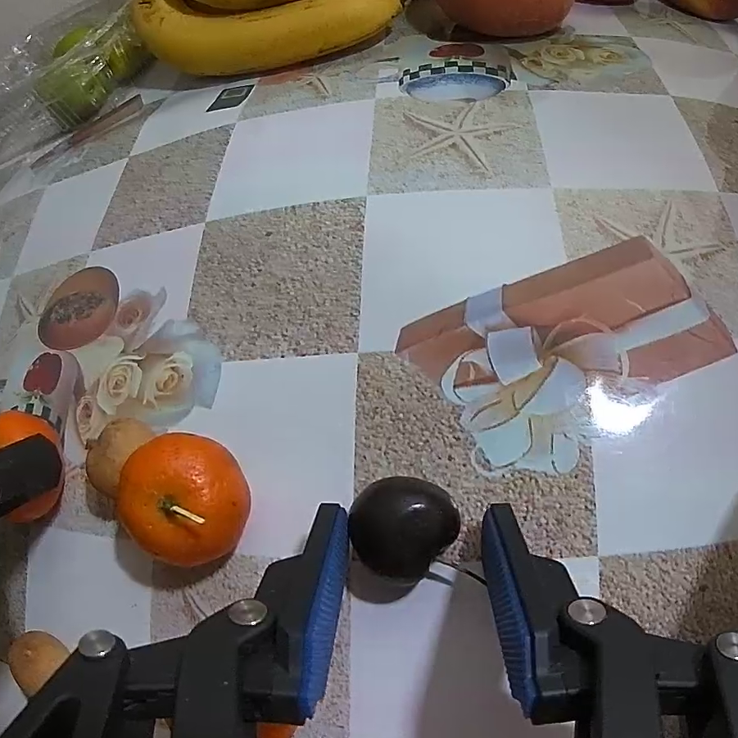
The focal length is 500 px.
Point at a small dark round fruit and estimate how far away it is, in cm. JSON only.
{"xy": [400, 519], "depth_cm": 11.6}
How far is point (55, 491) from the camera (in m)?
0.14
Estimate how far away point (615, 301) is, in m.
0.15
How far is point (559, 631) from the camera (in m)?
0.08
